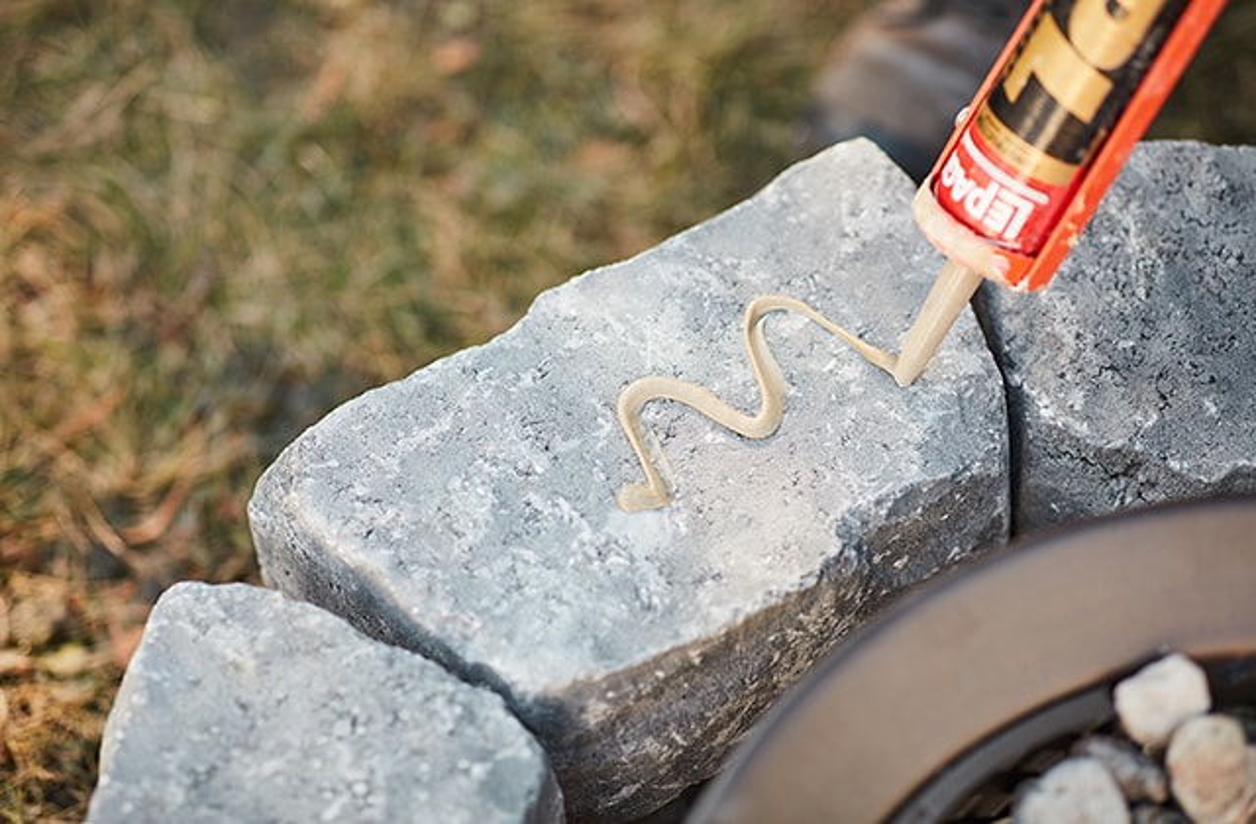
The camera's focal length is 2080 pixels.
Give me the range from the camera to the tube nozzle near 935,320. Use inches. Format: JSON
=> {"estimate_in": 31.0}
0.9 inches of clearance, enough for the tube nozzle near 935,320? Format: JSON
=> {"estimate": true}
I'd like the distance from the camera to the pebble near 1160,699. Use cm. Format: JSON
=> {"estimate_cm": 69.4}
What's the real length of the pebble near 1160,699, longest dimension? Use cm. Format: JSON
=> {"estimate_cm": 3.2}
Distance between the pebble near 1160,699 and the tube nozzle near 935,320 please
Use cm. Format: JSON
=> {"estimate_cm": 17.2}
